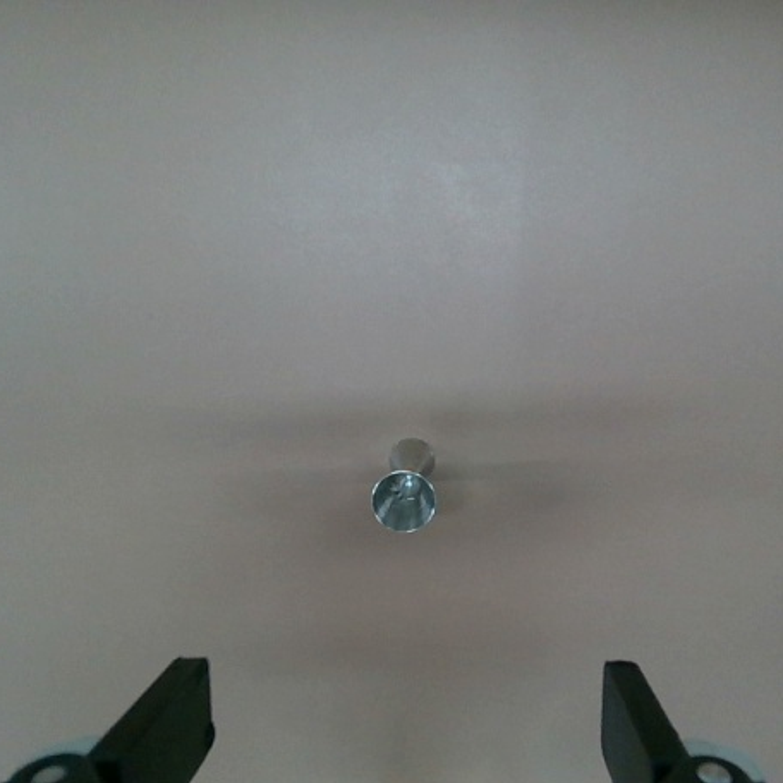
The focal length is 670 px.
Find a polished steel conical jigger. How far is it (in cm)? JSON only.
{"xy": [402, 498], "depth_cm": 49.6}
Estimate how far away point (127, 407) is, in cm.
58.6
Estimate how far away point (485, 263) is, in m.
0.56
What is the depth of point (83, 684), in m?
0.64
